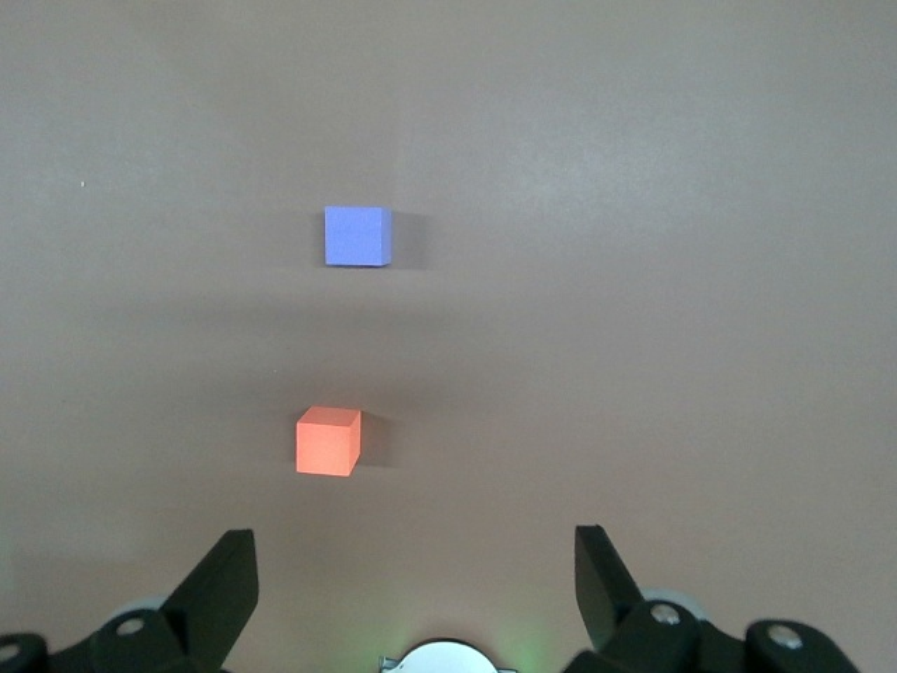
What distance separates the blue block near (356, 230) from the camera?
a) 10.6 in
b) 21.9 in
b
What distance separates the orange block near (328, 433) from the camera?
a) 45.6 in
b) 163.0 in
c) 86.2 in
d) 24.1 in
d
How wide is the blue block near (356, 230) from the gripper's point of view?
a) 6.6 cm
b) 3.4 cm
a
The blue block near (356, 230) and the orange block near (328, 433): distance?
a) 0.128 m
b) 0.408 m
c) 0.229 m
c
